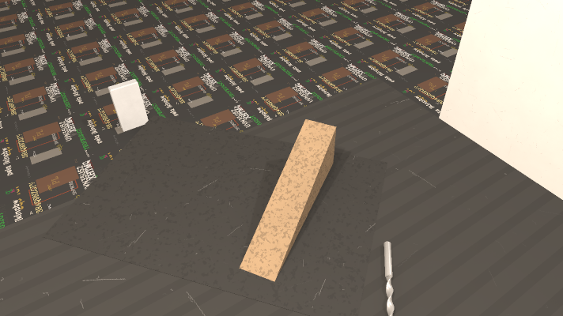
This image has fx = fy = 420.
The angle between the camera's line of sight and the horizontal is 43 degrees.
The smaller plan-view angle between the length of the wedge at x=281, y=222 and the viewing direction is 25 degrees.
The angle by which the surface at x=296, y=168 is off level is 18 degrees.
